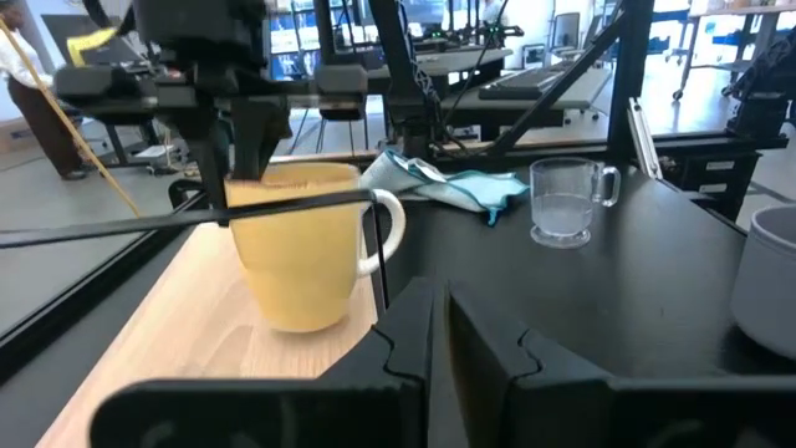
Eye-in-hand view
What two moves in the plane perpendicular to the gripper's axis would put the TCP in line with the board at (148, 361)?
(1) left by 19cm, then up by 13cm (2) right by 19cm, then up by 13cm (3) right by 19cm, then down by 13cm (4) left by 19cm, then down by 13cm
4
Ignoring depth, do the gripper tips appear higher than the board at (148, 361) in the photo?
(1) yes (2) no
1
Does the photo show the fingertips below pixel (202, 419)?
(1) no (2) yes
1
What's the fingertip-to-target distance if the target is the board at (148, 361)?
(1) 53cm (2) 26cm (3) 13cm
2
